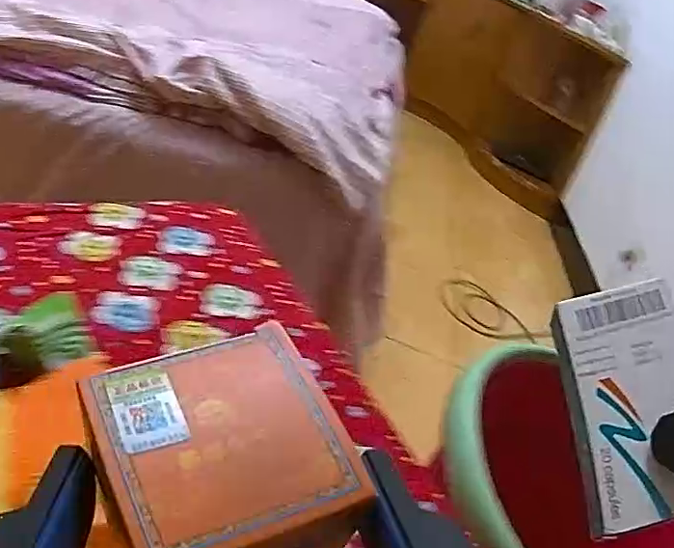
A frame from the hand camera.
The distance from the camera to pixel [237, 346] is eleven centimetres.
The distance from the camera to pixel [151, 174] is eighty-eight centimetres.
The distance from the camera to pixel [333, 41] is one hundred forty-one centimetres.
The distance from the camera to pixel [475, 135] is two hundred eighty-six centimetres.
